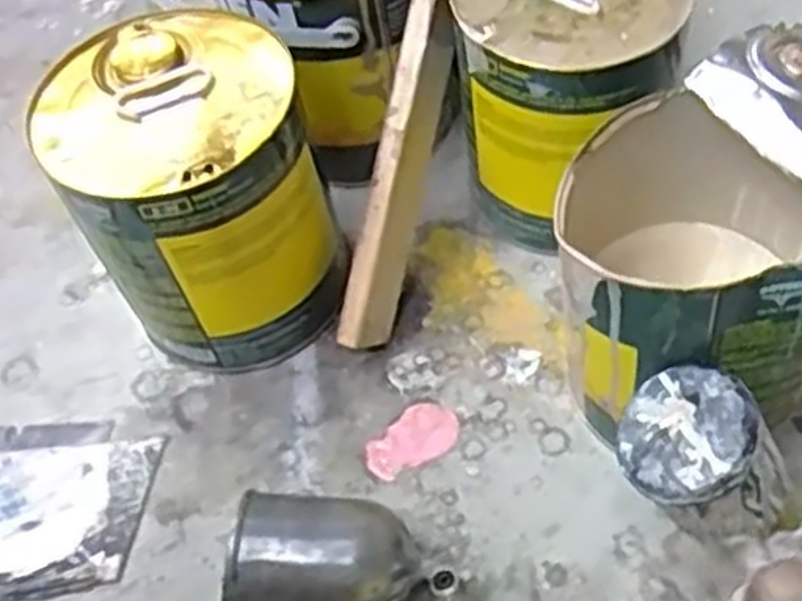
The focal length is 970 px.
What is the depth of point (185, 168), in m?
0.606
